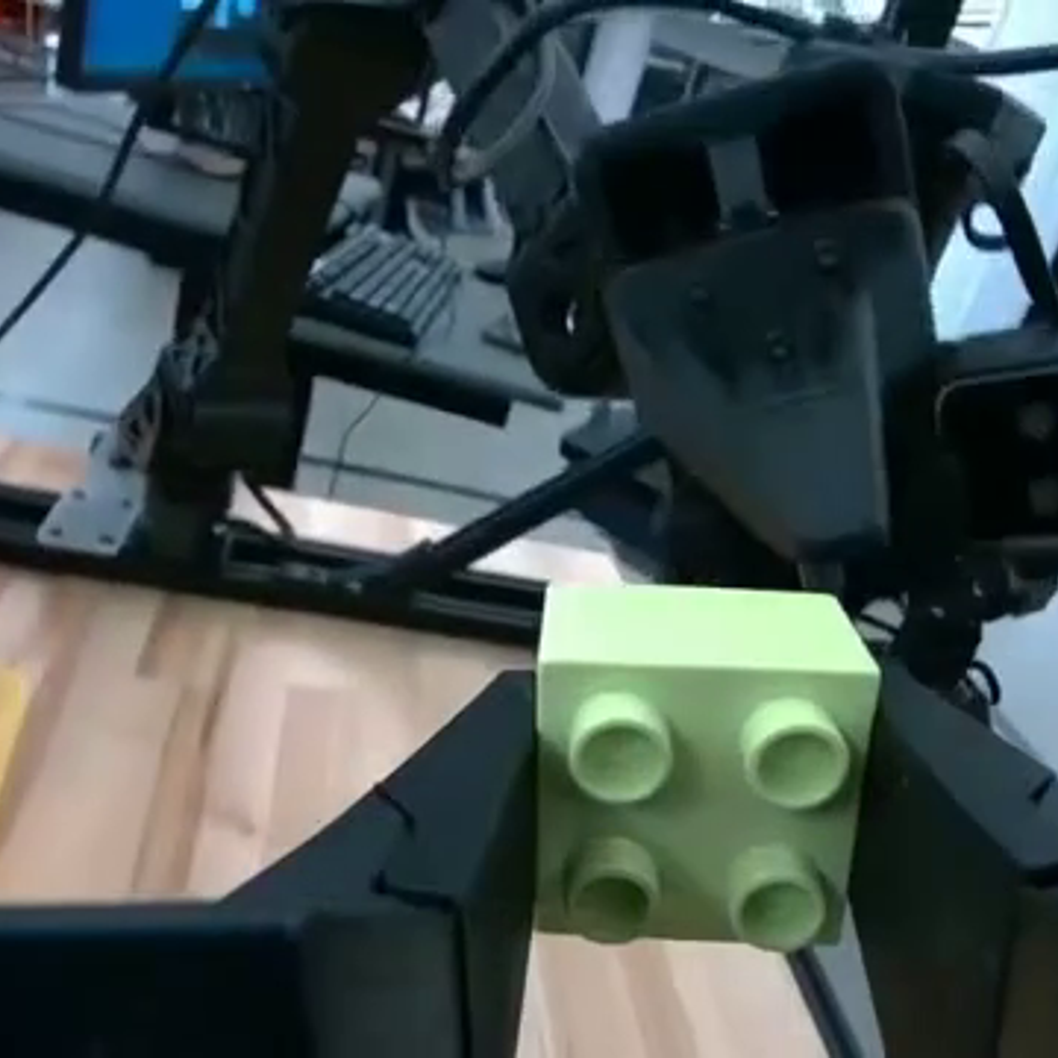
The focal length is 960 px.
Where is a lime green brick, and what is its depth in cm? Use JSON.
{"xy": [706, 680], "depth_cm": 8.8}
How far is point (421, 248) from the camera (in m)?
1.43
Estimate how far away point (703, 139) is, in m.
0.18
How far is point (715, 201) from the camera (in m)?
0.18
